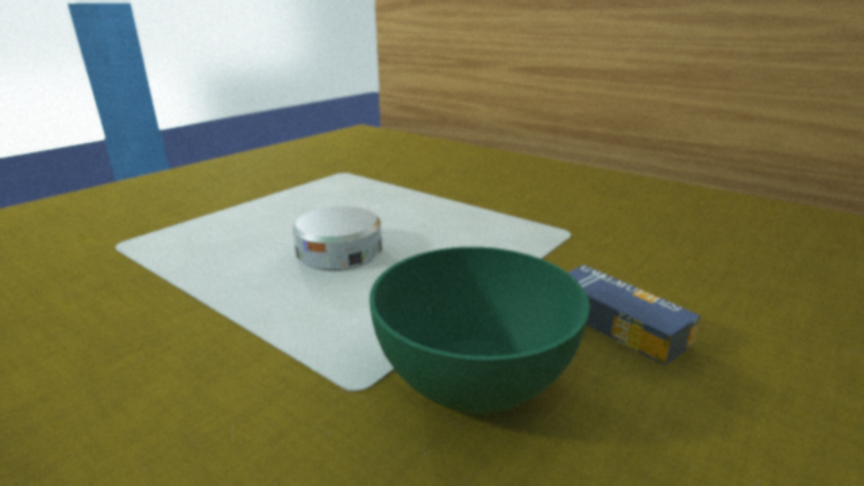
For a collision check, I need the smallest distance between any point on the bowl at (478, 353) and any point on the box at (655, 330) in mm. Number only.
49
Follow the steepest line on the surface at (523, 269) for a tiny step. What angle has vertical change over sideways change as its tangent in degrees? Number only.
84
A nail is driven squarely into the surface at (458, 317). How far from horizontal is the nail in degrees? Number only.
38
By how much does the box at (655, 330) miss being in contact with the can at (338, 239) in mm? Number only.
171
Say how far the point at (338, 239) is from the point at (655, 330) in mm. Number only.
269
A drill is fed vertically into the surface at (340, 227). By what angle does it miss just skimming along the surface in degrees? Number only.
90
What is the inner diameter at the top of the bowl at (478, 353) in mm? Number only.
126
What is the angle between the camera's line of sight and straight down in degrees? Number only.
65
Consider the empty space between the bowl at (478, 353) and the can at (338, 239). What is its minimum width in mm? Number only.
117
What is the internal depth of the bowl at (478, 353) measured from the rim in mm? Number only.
60
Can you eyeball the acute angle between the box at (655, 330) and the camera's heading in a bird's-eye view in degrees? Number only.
38
